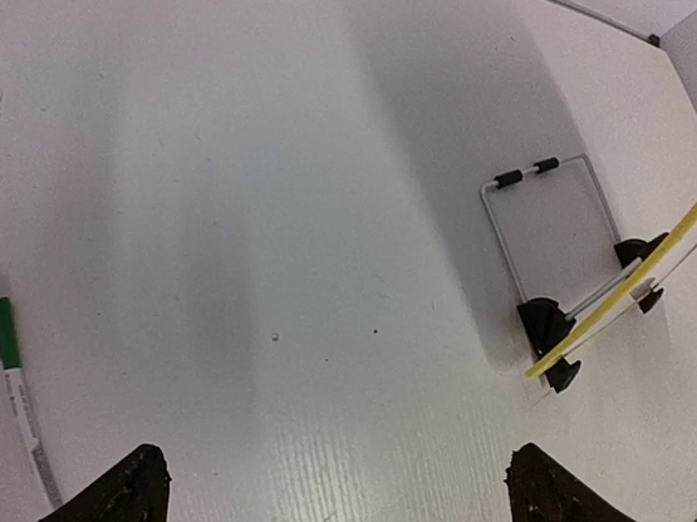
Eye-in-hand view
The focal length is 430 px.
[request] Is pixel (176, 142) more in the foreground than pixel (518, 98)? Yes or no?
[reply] Yes
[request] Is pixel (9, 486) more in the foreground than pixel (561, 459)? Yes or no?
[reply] Yes
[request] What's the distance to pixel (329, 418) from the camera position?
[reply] 24.8cm
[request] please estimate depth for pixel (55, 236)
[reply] 22.1cm
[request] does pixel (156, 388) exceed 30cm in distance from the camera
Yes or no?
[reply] No
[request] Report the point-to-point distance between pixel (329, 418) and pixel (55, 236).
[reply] 20.4cm
